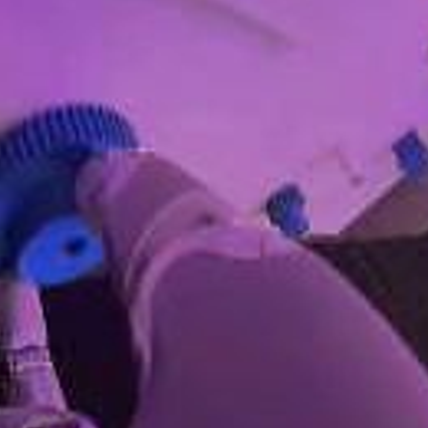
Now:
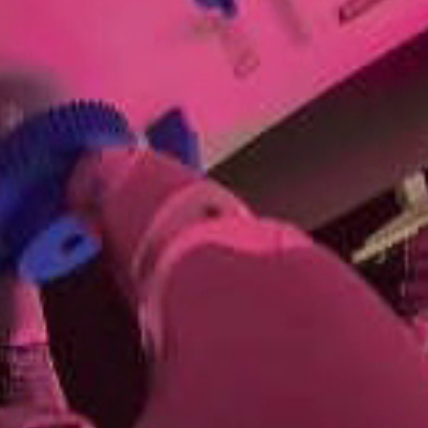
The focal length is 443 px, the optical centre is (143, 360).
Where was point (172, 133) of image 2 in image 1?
[413, 146]
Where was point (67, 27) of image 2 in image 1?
[386, 96]
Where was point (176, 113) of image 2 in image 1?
[413, 133]
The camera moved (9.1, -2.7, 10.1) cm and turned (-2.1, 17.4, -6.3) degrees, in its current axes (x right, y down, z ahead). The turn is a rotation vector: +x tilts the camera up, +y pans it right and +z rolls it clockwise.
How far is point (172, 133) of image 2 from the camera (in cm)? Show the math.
Match in image 1: (413, 146)
Lens distortion: too large to triangulate
Depth ≈ 17.2 cm
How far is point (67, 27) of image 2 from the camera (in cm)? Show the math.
Match in image 1: (386, 96)
Lens distortion: too large to triangulate
Depth ≈ 10.8 cm
